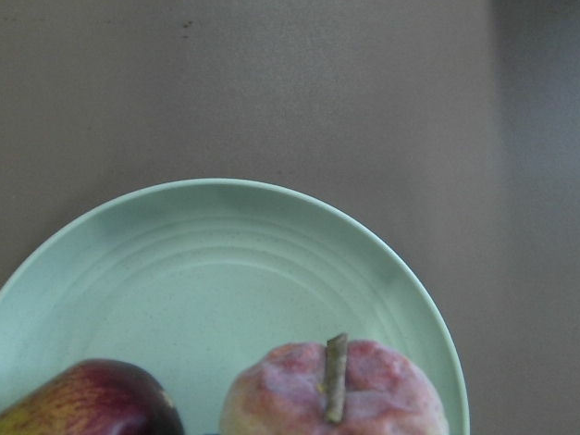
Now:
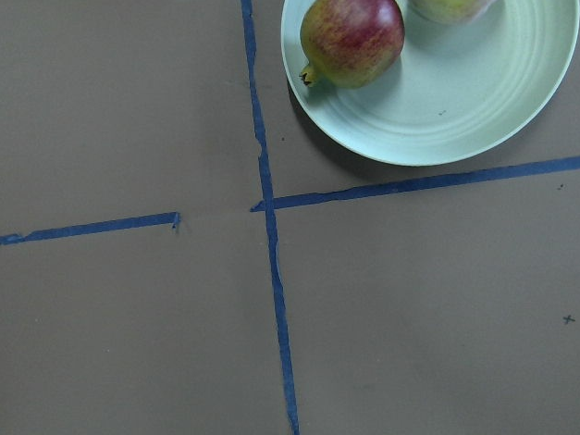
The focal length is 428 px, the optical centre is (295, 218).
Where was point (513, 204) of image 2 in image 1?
out of view
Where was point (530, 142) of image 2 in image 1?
out of view
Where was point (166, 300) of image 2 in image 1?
out of view
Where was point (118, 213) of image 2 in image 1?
out of view
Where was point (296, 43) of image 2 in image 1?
out of view
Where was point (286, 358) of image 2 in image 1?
out of view
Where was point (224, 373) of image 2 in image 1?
out of view
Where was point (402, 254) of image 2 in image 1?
out of view
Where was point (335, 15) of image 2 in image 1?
out of view
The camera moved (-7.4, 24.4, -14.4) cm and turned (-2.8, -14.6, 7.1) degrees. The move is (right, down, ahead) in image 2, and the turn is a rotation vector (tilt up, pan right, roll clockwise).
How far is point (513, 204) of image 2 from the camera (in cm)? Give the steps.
Match in image 1: out of view, so can't triangulate
Depth by eye ~ 35.7 cm
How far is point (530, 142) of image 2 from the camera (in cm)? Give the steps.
Match in image 1: out of view, so can't triangulate
Depth by eye ~ 35.4 cm
